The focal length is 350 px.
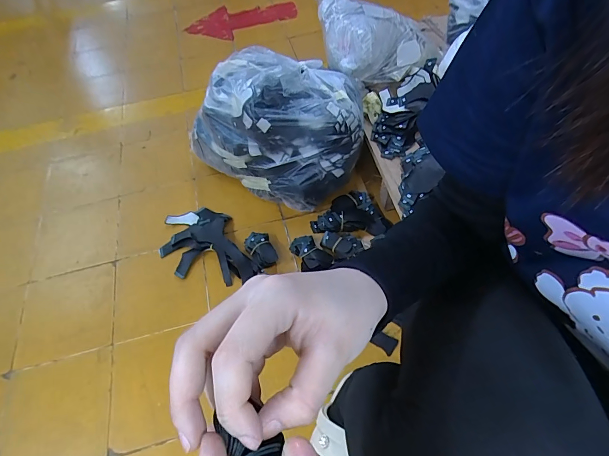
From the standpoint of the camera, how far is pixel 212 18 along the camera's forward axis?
1.45m

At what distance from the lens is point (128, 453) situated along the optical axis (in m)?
0.60

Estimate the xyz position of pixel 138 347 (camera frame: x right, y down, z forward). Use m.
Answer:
(-0.322, 0.231, 0.685)

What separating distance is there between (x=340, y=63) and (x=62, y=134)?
0.84 m

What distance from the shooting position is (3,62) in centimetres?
118.2

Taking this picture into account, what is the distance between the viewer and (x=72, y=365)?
2.256 ft

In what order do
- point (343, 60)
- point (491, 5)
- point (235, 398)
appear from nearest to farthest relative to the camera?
point (235, 398) < point (491, 5) < point (343, 60)

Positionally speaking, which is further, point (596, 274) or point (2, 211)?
point (2, 211)

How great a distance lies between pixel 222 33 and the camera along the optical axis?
4.676 ft

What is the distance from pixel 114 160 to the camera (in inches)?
40.30

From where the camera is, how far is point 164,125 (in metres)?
1.06

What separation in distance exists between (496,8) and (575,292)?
220 mm

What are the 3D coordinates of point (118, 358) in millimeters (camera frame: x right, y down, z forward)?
(-361, 253, 686)

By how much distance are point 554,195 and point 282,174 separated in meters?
0.61

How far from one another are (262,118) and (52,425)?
67.9cm

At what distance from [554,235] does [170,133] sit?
1.00m

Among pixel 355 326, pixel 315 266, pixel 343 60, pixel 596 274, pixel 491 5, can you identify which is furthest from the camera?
pixel 343 60

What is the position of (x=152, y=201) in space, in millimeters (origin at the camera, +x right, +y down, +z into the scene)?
(-388, -69, 900)

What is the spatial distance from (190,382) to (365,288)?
0.361 feet

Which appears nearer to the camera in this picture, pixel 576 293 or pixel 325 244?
pixel 576 293

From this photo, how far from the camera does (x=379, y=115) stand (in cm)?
84.0

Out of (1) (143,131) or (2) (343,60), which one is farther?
(1) (143,131)

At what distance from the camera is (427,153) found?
748 millimetres
